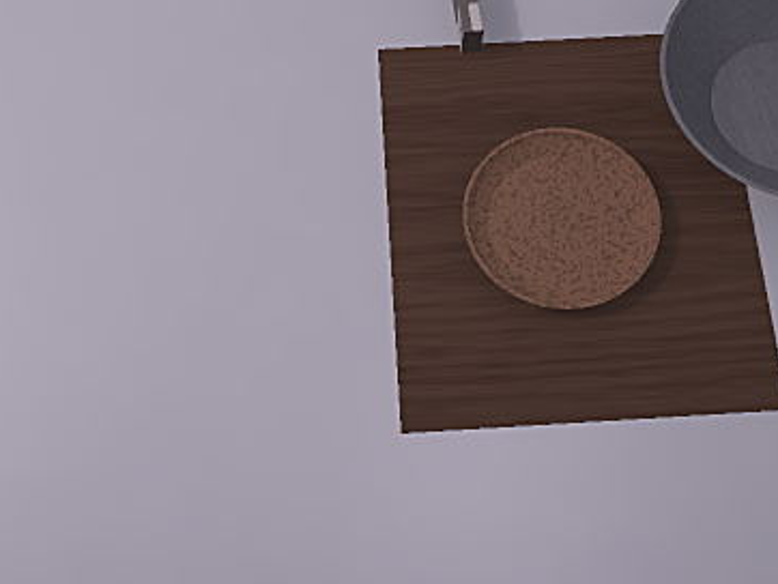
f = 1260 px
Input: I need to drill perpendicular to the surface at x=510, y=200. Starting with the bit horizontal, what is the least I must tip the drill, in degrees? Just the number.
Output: 90
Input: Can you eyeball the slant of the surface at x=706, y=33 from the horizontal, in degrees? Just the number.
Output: 47
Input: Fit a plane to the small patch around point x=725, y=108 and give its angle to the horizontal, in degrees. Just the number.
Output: 1
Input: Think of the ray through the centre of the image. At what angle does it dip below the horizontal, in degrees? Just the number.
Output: 70
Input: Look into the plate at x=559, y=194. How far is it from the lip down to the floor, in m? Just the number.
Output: 0.010
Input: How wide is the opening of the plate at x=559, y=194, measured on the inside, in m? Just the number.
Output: 0.131
